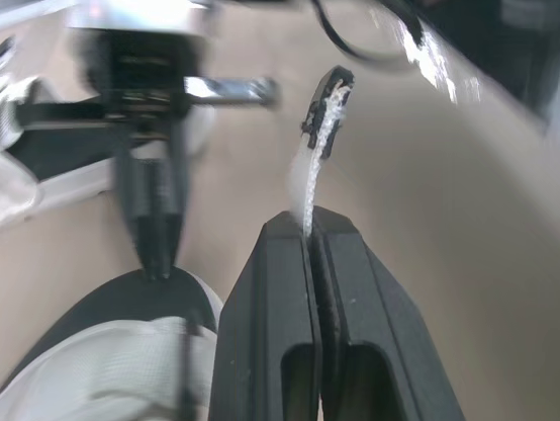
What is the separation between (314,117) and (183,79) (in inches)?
3.84

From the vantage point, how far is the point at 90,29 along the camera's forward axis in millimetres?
126

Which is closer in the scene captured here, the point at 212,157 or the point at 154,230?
the point at 154,230

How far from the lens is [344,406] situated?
0.208ft

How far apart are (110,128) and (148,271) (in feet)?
0.21

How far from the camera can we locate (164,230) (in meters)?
0.17

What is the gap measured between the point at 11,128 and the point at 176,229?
0.15 metres

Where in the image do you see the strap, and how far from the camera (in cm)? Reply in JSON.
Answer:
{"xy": [314, 147], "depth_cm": 8.4}

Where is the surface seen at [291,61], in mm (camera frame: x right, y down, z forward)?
(9, -115, 303)

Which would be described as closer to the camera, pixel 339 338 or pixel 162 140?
pixel 339 338

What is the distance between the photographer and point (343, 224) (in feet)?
0.26

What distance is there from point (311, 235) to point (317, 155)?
1.7cm

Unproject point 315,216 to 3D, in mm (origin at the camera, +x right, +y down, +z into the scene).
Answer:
(7, 1, 82)

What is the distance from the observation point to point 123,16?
4.90 inches

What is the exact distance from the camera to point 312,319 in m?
0.06

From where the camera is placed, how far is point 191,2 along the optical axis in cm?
12.9

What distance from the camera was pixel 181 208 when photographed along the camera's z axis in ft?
0.55

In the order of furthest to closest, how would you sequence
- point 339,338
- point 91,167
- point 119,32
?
point 91,167, point 119,32, point 339,338
